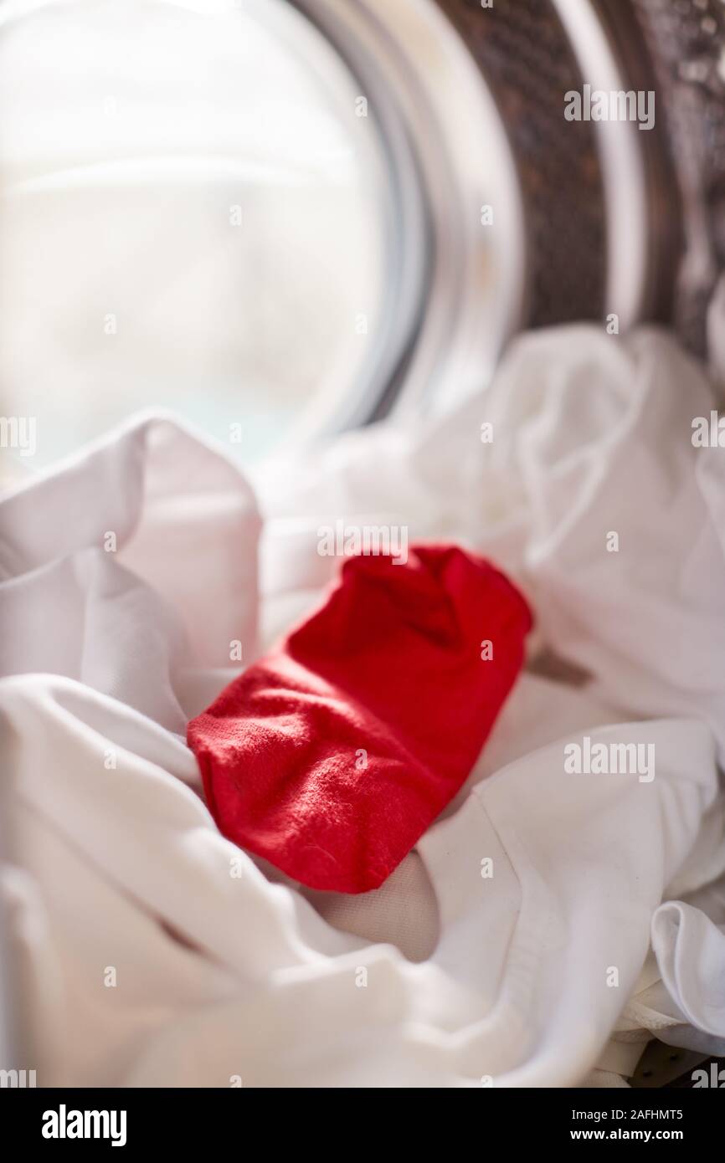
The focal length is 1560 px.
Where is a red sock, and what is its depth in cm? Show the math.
Location: (364, 716)
Endpoints: (250, 849), (492, 568)
Size in the image = sqrt((492 - 250)**2 + (849 - 568)**2) = 371 px
True size ~ 14.0 cm
Distance from the camera = focal length * true size / size in the image = 1560 * 14.0 / 371 = 58.9 cm
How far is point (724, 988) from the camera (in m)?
0.534
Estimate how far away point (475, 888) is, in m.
0.551
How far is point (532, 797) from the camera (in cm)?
58.0
